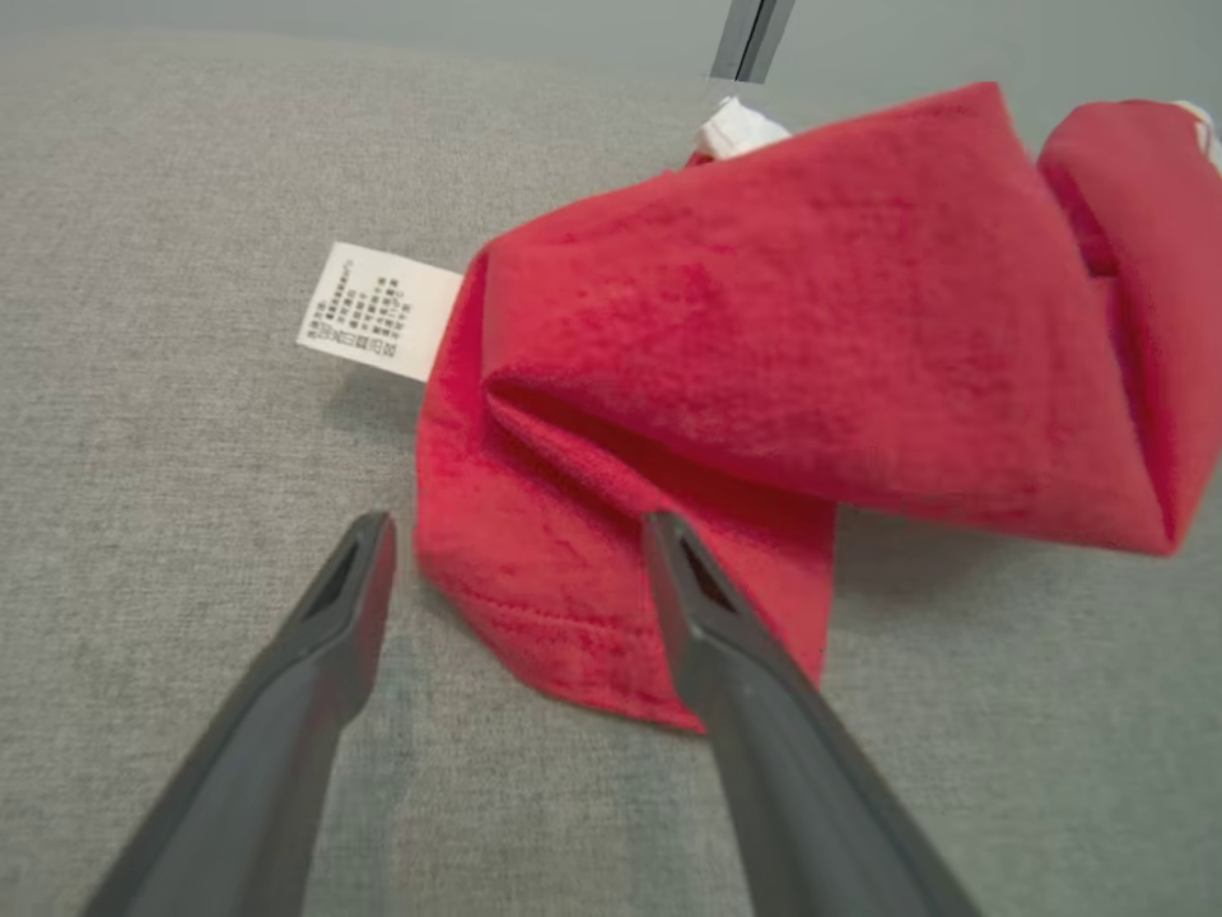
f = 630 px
The breadth of the small paper tag at <385, 297> is about 0.031 m.
The 3D distance between the small paper tag at <385, 297> and the garment at <882, 320> comes to 0.101 m.
